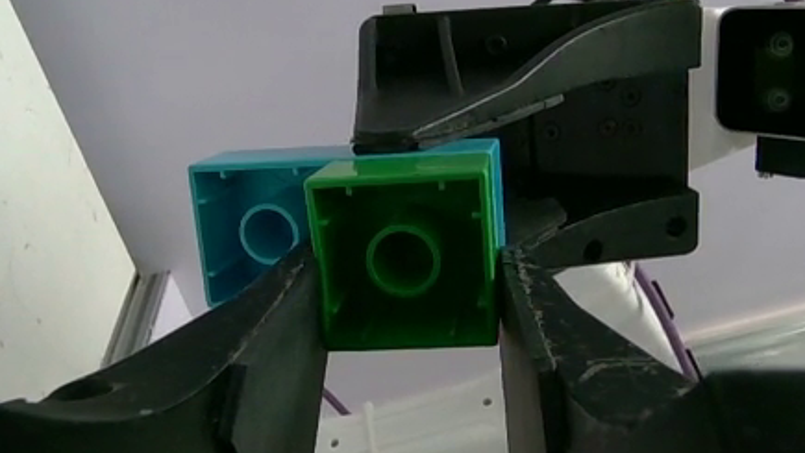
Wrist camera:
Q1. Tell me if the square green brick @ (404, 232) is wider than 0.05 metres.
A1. no

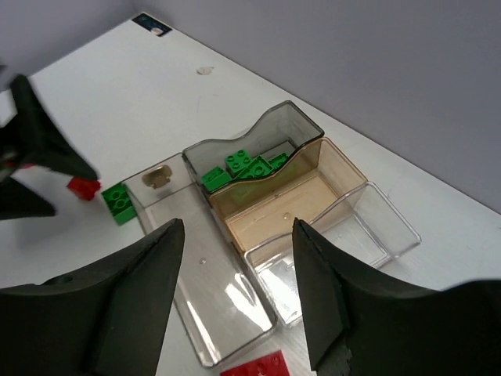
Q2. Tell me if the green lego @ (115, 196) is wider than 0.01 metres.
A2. yes

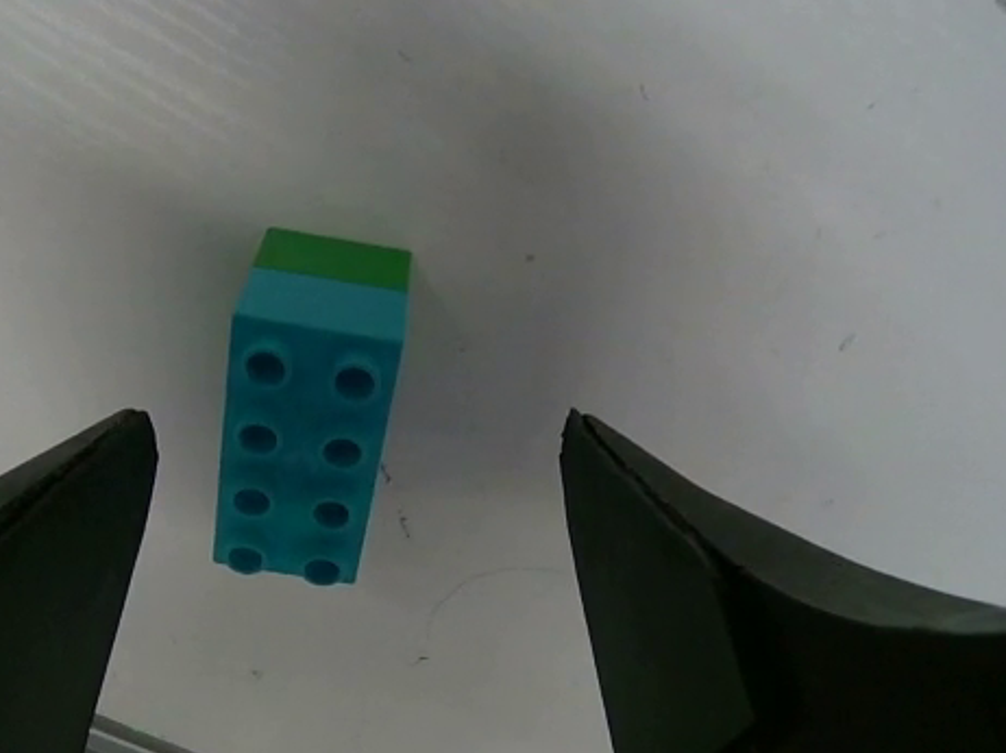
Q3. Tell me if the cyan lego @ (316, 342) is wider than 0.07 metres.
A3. no

